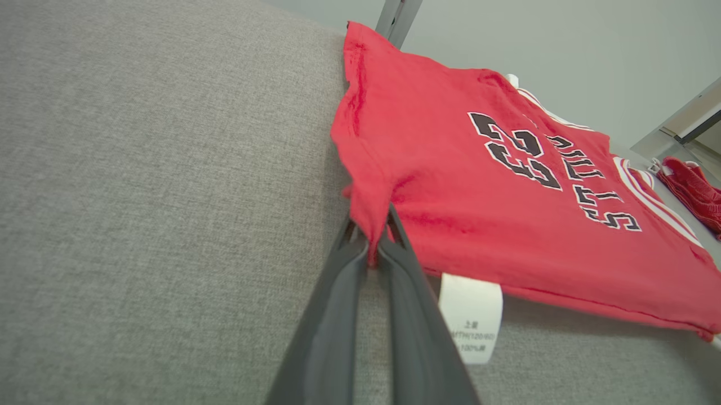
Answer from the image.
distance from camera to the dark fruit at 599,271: not in this picture
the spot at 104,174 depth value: 12.3cm
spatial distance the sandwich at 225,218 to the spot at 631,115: not in frame
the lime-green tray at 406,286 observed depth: not visible
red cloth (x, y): 507,185
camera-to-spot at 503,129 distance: 28.8cm
